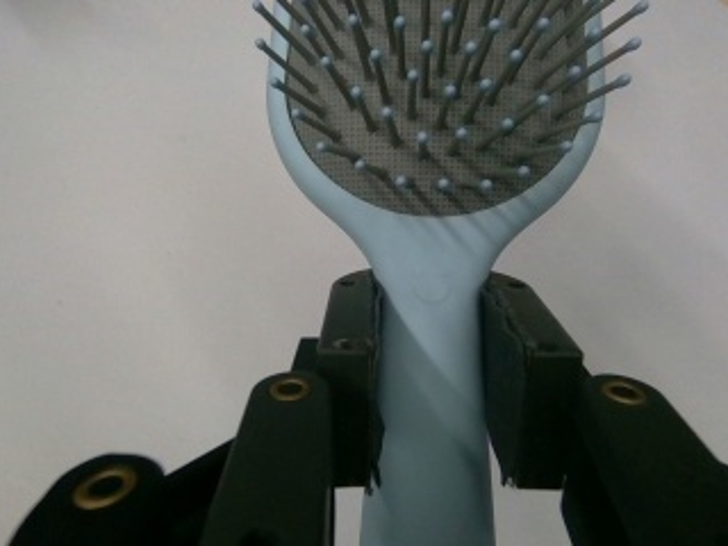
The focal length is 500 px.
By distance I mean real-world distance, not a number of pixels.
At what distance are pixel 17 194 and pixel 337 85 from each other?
10.57 inches

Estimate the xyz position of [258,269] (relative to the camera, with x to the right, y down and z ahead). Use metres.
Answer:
(-0.054, -0.002, 0.257)

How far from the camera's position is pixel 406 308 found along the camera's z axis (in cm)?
9.2

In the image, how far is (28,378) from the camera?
243 millimetres

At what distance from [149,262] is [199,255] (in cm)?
2.7

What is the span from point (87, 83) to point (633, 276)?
33.7cm

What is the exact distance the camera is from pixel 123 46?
1.051 feet

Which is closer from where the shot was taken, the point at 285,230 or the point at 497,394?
the point at 497,394

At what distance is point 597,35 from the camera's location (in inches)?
3.40

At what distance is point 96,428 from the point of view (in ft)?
0.76

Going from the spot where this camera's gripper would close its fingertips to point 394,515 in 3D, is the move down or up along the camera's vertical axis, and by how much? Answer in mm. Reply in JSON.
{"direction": "down", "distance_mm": 34}

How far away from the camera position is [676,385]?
22.4 cm

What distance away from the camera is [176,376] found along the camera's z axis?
239 millimetres

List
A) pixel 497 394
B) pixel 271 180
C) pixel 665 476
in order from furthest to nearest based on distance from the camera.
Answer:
pixel 271 180, pixel 497 394, pixel 665 476

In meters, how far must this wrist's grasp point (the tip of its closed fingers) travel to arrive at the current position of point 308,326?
0.14

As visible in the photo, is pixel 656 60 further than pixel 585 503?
Yes

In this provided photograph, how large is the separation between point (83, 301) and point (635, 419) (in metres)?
0.27

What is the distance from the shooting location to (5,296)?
26.0 cm

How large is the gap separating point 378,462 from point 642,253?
0.22 meters

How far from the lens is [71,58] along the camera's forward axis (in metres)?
0.32

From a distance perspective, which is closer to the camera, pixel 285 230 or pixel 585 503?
pixel 585 503

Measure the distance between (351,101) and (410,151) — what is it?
0.01 m

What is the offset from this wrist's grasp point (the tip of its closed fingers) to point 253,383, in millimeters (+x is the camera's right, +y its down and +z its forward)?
(-64, 46, 124)

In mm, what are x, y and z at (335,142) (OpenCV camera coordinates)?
(-6, -26, 99)

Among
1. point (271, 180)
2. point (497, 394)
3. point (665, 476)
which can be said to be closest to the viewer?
point (665, 476)

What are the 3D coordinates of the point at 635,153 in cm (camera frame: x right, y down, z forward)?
(15.2, -6.7, 27.1)

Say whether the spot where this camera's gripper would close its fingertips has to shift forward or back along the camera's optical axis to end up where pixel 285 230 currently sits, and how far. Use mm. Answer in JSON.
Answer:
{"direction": "forward", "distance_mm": 153}
